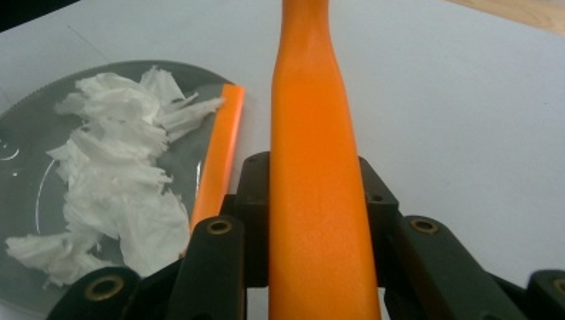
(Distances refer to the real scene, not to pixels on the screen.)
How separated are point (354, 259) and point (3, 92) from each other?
1.212 feet

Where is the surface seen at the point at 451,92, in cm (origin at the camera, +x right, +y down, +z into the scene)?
(13.7, -5.5, 25.4)

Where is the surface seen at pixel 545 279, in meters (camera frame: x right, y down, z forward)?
(0.050, 0.023, 0.059)

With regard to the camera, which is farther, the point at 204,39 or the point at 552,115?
the point at 204,39

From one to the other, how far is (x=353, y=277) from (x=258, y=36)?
0.298 m

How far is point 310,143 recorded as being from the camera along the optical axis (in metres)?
0.084

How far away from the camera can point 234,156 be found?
229 mm

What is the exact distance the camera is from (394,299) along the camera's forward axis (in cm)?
7.4

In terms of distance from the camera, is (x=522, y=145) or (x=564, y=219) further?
(x=522, y=145)

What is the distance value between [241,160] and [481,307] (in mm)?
189

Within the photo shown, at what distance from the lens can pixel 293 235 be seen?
72 millimetres

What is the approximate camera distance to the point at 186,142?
224 millimetres

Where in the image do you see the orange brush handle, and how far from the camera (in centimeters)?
[316,175], 7.9 centimeters

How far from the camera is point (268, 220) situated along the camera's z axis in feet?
0.259

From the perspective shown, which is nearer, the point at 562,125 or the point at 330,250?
the point at 330,250

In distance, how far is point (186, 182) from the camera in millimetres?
207

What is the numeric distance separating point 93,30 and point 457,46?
383 mm

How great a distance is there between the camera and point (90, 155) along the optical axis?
0.622ft
